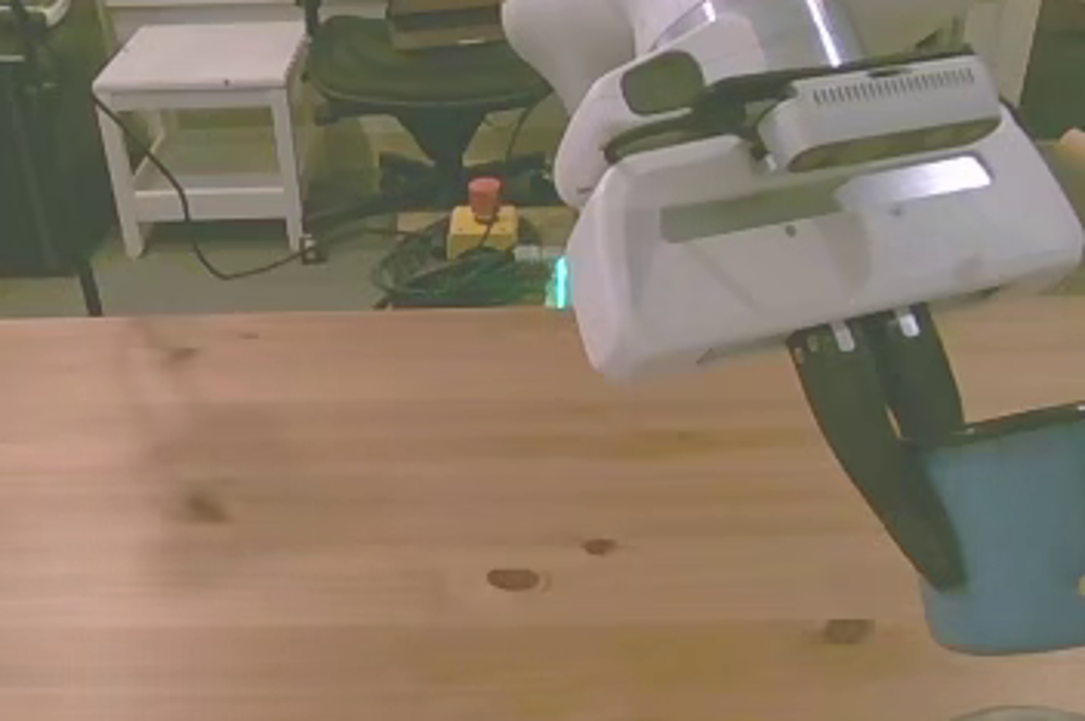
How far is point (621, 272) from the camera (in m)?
0.42
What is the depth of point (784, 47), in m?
0.44
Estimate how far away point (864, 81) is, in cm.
45.4
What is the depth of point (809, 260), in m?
0.44
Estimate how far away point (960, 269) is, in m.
0.45
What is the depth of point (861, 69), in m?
0.45
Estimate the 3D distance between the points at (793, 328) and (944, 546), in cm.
9.3
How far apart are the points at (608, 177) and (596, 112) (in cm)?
2.4
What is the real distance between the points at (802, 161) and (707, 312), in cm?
7.7
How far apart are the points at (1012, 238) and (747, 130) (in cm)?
10.9
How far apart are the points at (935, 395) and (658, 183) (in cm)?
12.6
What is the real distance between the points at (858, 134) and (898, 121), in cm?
2.7
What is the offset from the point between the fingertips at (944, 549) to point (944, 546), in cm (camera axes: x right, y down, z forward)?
-0.5, -0.3, -1.2
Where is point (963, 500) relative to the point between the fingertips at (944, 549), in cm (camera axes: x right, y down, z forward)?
0.5, -1.8, -0.4
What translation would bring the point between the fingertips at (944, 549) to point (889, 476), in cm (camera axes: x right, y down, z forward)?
-2.0, -2.6, -0.2
